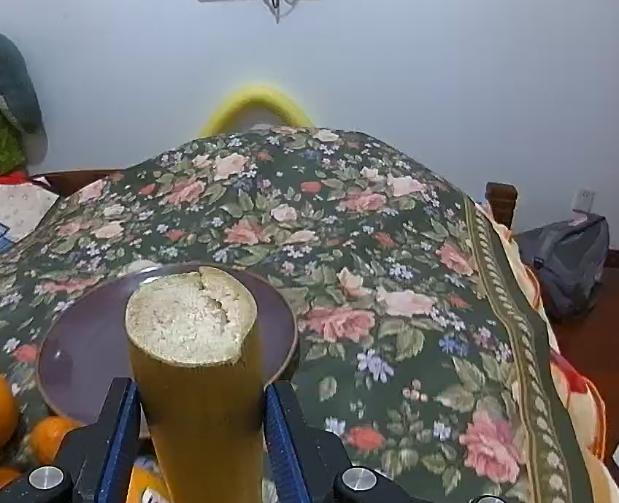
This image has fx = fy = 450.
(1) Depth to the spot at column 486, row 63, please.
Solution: 134 centimetres
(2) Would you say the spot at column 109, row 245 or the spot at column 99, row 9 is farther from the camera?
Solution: the spot at column 99, row 9
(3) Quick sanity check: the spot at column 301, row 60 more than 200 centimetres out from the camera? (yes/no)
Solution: no
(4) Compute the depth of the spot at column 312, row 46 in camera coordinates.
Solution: 138 centimetres
